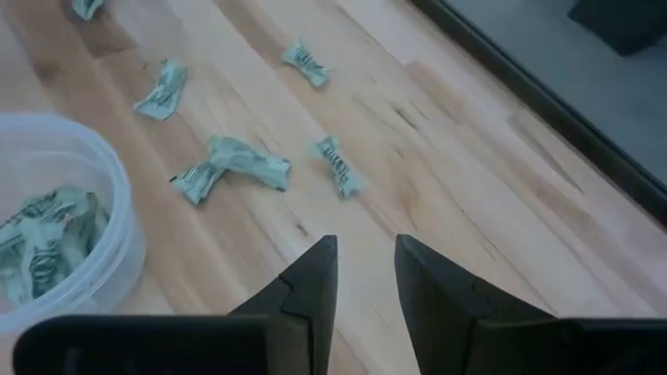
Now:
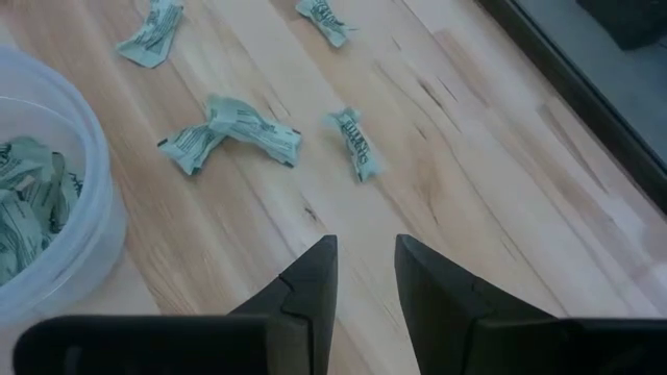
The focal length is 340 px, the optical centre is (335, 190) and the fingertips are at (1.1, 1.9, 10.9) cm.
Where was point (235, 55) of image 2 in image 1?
[231, 102]
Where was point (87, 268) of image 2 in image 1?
[115, 283]
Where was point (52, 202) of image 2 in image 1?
[88, 233]
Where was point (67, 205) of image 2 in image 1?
[99, 234]
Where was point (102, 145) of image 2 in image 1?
[125, 182]
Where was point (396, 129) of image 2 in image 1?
[375, 150]
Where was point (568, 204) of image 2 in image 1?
[546, 208]
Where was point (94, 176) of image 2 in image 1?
[119, 207]
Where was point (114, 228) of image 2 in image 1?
[135, 248]
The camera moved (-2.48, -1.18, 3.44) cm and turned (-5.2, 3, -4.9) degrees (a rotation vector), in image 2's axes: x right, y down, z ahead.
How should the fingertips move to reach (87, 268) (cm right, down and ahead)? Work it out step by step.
Same point in image 1: (115, 283)
Lens distortion: small
Corrected for the turn = (115, 283) rotated by (5.2, -3, 4.9) degrees = (87, 233)
Parallax in y = 233 - 268 = -35 px
Pixels from centre = 233 - 190 = 43 px
Depth = (focal length * move down - pixels from centre * move ahead) / parallax = (340 * (-1.18) - 43 * 3.44) / (-35) = (-401.2 - 147.92) / (-35) = -549.12 / (-35) = 15.7 cm
Right of the camera ~ -11.6 cm
Down from the camera ~ 3.7 cm
From the fingertips = (right, down, depth) - fingertips = (-11.6, 3.7, 15.7) - (1.1, 1.9, 10.9) = (-12.7, 1.8, 4.8) cm
If I closed now, would that point be between the fingertips? no
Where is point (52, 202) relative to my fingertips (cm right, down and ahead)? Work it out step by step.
Same point in image 1: (88, 233)
Lens distortion: small
Corrected for the turn = (88, 233) rotated by (5.2, -3, 4.9) degrees = (59, 180)
Parallax in y = 180 - 202 = -22 px
Pixels from centre = 180 - 190 = -10 px
Depth = (focal length * move down - pixels from centre * move ahead) / parallax = (340 * (-1.18) - (-10) * 3.44) / (-22) = (-401.2 - (-34.4)) / (-22) = -366.8 / (-22) = 16.7 cm
Right of the camera ~ -14.1 cm
Down from the camera ~ 0.6 cm
From the fingertips = (right, down, depth) - fingertips = (-14.1, 0.6, 16.7) - (1.1, 1.9, 10.9) = (-15.2, -1.3, 5.8) cm
If I closed now, would that point be between the fingertips? no
